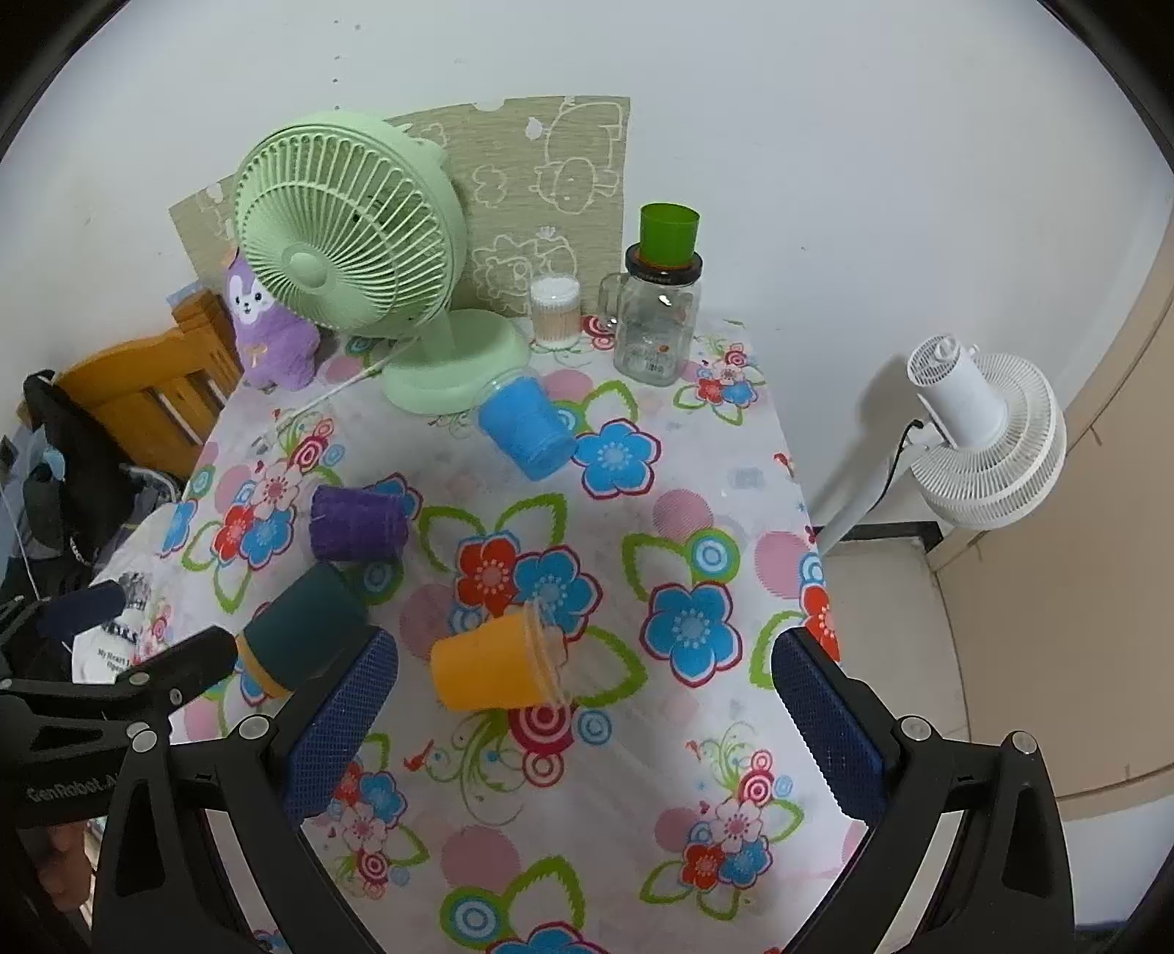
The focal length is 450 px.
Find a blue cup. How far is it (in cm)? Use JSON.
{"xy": [515, 412], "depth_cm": 37.2}
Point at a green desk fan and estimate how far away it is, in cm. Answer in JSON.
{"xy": [348, 216], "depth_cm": 21.5}
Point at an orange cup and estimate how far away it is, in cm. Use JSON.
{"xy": [507, 664], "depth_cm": 25.8}
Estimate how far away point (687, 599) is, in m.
0.344
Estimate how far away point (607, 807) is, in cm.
26.0
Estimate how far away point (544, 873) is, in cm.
23.3
